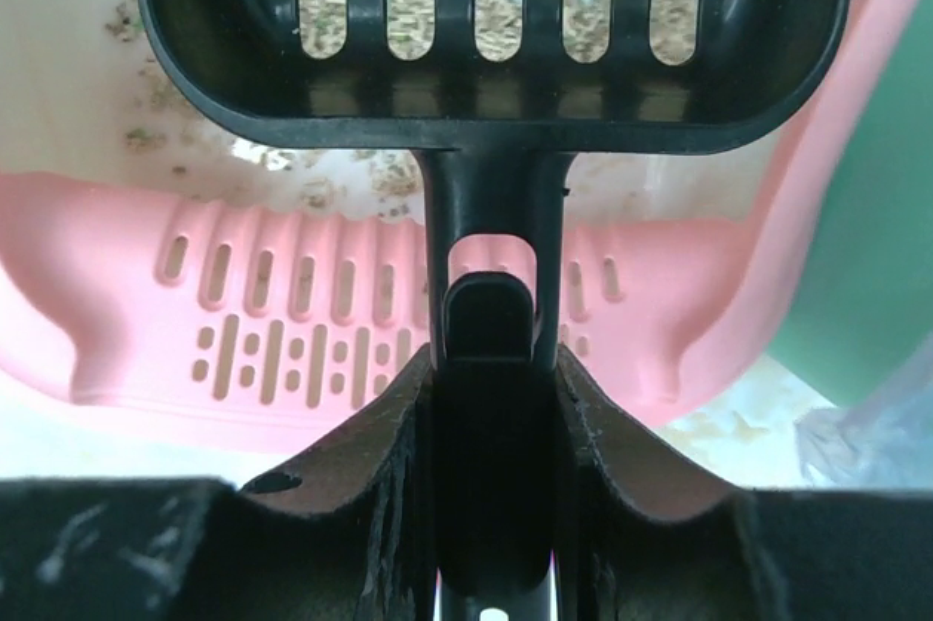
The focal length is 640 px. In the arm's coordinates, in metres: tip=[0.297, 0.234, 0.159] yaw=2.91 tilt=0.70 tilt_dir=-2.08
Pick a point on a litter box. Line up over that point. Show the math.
Litter box: pixel (110, 347)
Spot straight below the gripper: (499, 357)
Error right in the image ≈ -0.099 m
Error up in the image ≈ -0.007 m
Image right, in the arm's axes = (cos(yaw), sin(yaw)) = (cos(2.91), sin(2.91)) = (-0.973, 0.230)
Image up, in the arm's axes = (-sin(yaw), cos(yaw)) = (-0.230, -0.973)
Move = error right × image right + error up × image up = -0.099 × (-0.973, 0.230) + (-0.007) × (-0.230, -0.973) = (0.098, -0.016) m
Goal = tip + move = (0.297, 0.234) + (0.098, -0.016) = (0.395, 0.218) m
Distance to move = √(0.098² + (-0.016)²) = 0.099 m
Lined up before the move (within 0.02 m)? 0.099 ≥ 0.02, so no
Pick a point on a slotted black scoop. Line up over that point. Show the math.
Slotted black scoop: pixel (481, 132)
Spot straight below the gripper: (499, 357)
Error right in the image ≈ -0.012 m
Error up in the image ≈ 0.051 m
Image right, in the arm's axes = (cos(yaw), sin(yaw)) = (cos(2.91), sin(2.91)) = (-0.973, 0.230)
Image up, in the arm's axes = (-sin(yaw), cos(yaw)) = (-0.230, -0.973)
Move = error right × image right + error up × image up = -0.012 × (-0.973, 0.230) + 0.051 × (-0.230, -0.973) = (0.000, -0.052) m
Goal = tip + move = (0.297, 0.234) + (0.000, -0.052) = (0.297, 0.182) m
Distance to move = √(0.000² + (-0.052)²) = 0.052 m
Lined up before the move (within 0.02 m)? 0.052 ≥ 0.02, so no
